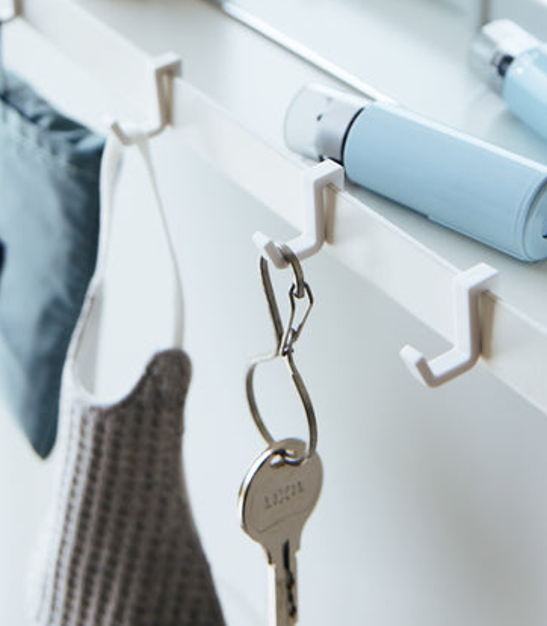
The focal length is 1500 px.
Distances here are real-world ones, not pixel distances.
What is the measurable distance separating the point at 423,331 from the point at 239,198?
0.41 feet

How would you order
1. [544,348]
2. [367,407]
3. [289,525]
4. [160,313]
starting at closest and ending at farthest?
[544,348], [289,525], [367,407], [160,313]

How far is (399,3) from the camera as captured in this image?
1.93 ft

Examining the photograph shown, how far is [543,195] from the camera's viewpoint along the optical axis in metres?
0.44

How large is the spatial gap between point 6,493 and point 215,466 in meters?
0.27

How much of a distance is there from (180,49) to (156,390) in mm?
139

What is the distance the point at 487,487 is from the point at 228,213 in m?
0.18

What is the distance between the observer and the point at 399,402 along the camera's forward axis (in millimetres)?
626

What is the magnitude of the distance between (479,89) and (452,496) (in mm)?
174

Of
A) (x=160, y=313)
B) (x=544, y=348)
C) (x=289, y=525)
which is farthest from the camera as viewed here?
(x=160, y=313)

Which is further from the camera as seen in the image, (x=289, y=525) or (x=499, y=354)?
(x=289, y=525)

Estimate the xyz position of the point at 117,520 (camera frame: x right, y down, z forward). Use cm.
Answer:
(-7, 9, 64)

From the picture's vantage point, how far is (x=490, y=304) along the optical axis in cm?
43

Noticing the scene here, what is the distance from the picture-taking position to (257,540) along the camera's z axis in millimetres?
533

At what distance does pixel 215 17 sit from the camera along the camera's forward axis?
23.4 inches

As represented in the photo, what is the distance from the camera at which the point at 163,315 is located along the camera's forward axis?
763 mm

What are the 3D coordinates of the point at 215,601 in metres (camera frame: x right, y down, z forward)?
(-0.03, 0.13, 0.68)

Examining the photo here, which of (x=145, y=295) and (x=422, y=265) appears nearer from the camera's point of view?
(x=422, y=265)

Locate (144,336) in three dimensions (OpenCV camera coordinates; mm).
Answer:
(-67, 12, 776)

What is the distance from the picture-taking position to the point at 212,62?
1.86 ft

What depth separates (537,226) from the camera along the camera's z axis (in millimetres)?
447
